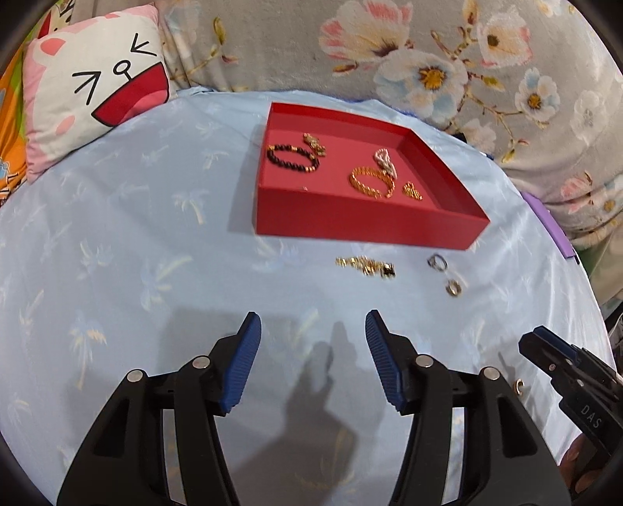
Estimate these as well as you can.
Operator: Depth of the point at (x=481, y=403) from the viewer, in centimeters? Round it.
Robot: 5 cm.
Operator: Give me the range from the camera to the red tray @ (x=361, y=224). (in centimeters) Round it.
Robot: Roughly 19 cm.
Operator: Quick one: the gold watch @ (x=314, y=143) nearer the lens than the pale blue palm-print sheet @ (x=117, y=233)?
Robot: no
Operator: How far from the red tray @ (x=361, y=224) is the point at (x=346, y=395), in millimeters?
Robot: That's roughly 132 mm.
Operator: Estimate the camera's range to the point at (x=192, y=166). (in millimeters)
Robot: It's roughly 245 mm from the lens.
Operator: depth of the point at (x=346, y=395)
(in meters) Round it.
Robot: The camera is 0.13 m from the point at (x=346, y=395).
